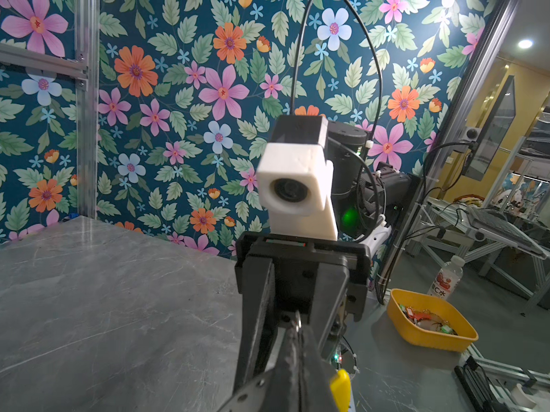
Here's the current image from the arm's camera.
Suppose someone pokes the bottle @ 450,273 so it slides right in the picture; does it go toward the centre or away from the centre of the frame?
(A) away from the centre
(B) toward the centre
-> (A) away from the centre
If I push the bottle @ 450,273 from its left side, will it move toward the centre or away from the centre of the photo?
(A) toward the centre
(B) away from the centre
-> (B) away from the centre
